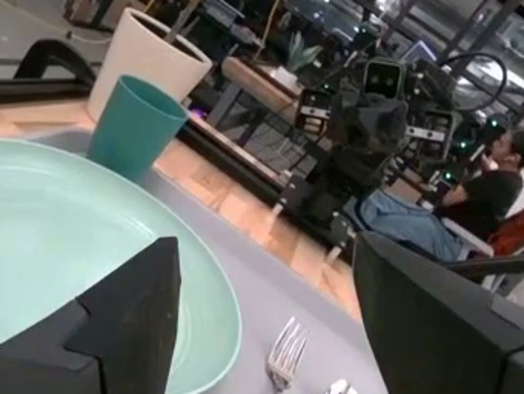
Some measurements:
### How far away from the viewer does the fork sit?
About 0.468 meters

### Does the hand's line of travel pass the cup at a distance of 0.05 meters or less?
No

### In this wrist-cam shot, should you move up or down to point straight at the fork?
Down

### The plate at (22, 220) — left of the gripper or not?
Yes

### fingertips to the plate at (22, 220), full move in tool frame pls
0.162 meters left; 0.110 meters down; 0.247 meters forward

